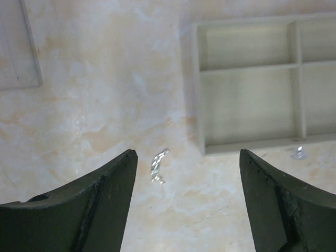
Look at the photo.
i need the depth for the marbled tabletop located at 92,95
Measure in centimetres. approximately 25 centimetres
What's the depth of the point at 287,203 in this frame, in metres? approximately 0.07 metres
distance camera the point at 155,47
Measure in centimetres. approximately 24 centimetres
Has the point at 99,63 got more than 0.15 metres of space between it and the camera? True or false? true
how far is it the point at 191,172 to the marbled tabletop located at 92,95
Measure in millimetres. approximately 142 millimetres
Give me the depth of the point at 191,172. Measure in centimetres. approximately 27 centimetres
